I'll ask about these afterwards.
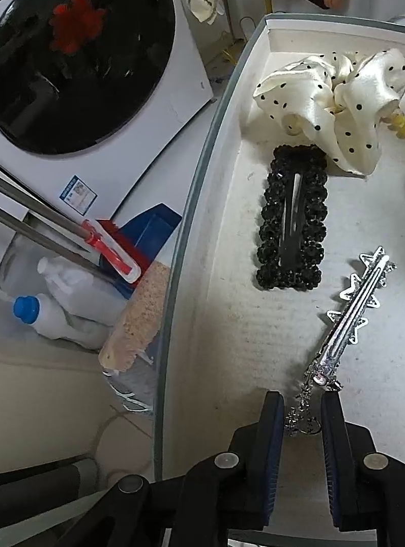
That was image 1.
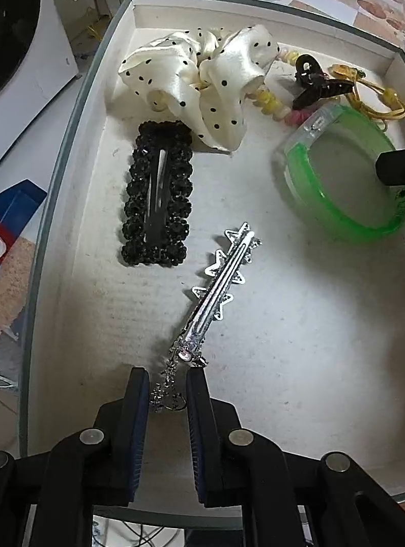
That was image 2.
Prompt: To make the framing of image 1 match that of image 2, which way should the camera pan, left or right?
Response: Right

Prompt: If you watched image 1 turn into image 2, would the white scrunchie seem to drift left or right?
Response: Left

